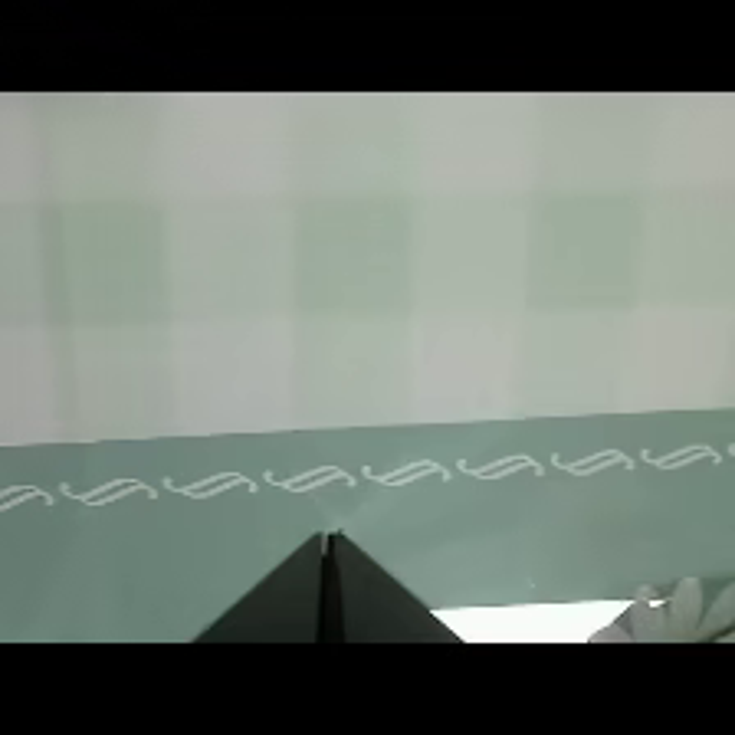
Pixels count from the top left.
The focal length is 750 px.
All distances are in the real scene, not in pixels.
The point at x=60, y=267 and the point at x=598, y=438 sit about 217 millimeters from each other.
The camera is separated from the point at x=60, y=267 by 264 millimeters.
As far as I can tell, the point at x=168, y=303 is 272 millimeters from the camera.
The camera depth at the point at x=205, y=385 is 281 millimeters.
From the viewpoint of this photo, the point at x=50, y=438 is 280 millimeters away.
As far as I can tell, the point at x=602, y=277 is 286 millimeters from the camera.
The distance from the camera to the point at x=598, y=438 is 305 millimeters.
